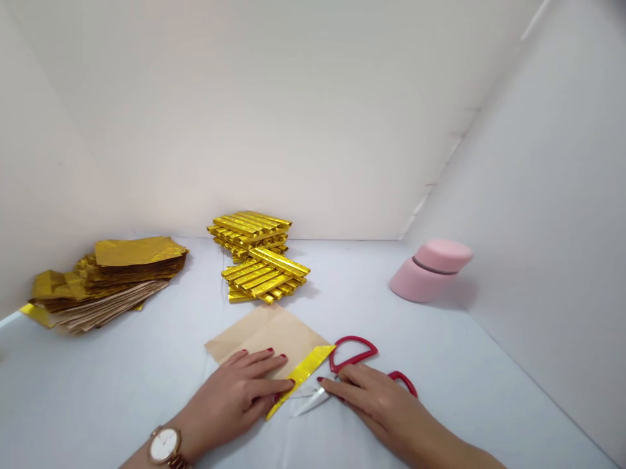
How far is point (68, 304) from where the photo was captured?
234 millimetres

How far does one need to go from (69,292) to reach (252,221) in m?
0.404

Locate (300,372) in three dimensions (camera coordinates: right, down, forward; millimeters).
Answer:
(-19, 263, 298)

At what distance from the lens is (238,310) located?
0.368 meters

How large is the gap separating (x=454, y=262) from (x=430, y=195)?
10.64 inches

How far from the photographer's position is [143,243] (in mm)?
423

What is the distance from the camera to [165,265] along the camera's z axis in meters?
0.390

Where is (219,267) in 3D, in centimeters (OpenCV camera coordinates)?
(-22.5, 10.7, 45.7)

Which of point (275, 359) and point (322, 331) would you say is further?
point (322, 331)

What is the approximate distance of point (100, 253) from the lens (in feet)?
1.062

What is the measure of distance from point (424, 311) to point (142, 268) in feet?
1.877

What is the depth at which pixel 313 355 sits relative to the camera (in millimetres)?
319

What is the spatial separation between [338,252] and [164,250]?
17.79 inches

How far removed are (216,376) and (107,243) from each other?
432mm

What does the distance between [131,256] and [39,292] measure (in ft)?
0.523

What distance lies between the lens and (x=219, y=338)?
0.974 feet

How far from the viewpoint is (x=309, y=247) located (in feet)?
1.942

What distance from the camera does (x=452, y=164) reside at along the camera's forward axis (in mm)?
544

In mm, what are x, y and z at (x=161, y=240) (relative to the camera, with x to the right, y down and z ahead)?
(-411, 21, 470)
